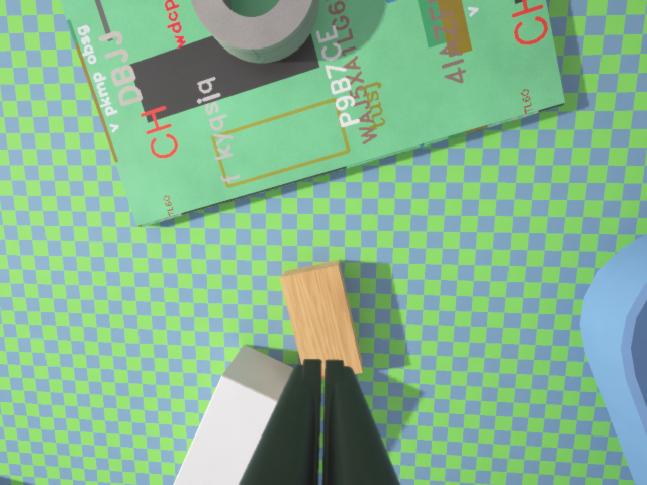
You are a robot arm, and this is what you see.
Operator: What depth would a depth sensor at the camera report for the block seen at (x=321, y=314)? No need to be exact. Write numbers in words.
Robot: eight inches
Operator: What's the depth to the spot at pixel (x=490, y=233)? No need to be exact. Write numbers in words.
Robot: eight inches
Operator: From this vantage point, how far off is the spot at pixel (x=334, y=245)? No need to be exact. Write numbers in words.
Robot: eight inches
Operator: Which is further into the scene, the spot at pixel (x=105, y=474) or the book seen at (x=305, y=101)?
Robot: the spot at pixel (x=105, y=474)
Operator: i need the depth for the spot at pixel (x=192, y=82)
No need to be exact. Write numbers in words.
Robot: eight inches
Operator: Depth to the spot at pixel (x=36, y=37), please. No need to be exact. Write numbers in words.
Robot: eight inches
